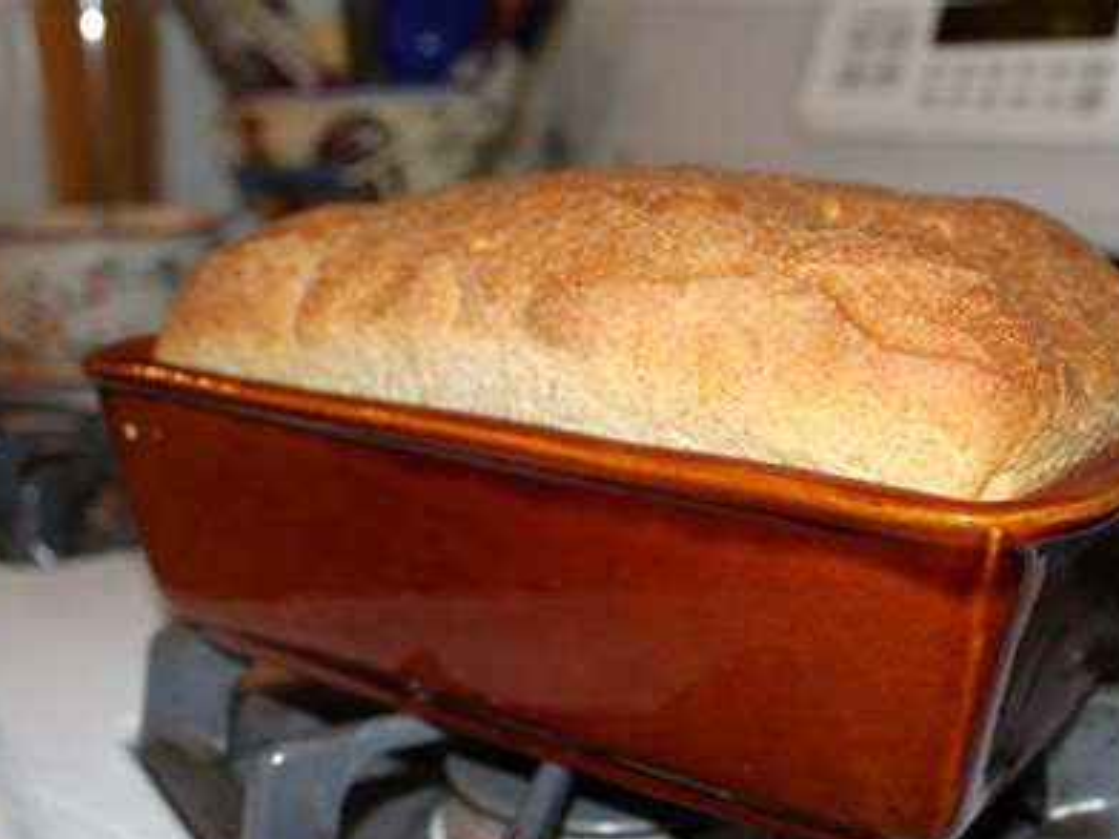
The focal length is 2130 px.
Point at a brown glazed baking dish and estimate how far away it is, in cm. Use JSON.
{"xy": [656, 591], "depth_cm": 48.7}
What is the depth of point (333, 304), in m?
0.56
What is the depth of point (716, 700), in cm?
48.8
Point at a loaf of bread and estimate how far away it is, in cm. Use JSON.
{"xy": [705, 325], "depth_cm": 49.0}
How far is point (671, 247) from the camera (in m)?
0.51
